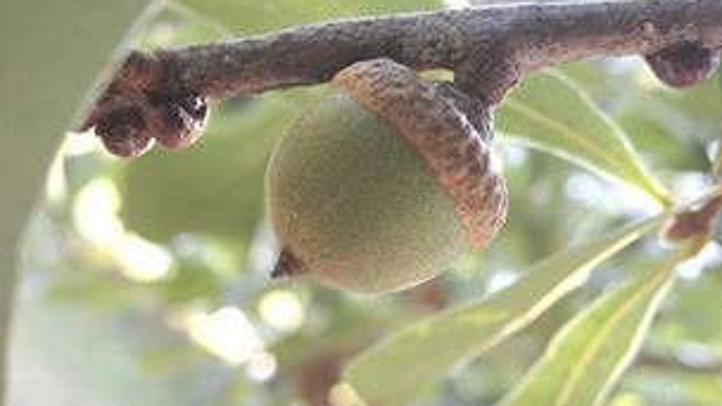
Next: the spot at pixel <395, 60> or the spot at pixel <72, 65>, which is closer to the camera? Answer in a sentence.
Answer: Measured from the camera, the closer of the spot at pixel <395, 60> and the spot at pixel <72, 65> is the spot at pixel <72, 65>.
Next: the spot at pixel <566, 350> or the brown acorn cap at <438, 138>, which is closer to the camera? Answer in a sentence.
Answer: Measured from the camera, the closer of the spot at pixel <566, 350> and the brown acorn cap at <438, 138> is the brown acorn cap at <438, 138>.
Next: the spot at pixel <564, 362> or the green acorn at <383, 181>, which is closer to the camera? Answer in a sentence.
Answer: Measured from the camera, the closer of the spot at pixel <564, 362> and the green acorn at <383, 181> is the green acorn at <383, 181>.
What is the true 3D distance from the brown acorn cap at <438, 138> to the green acorn at <383, 181>? Answer in a sentence.
Answer: The straight-line distance between the brown acorn cap at <438, 138> and the green acorn at <383, 181> is 0.4 cm.
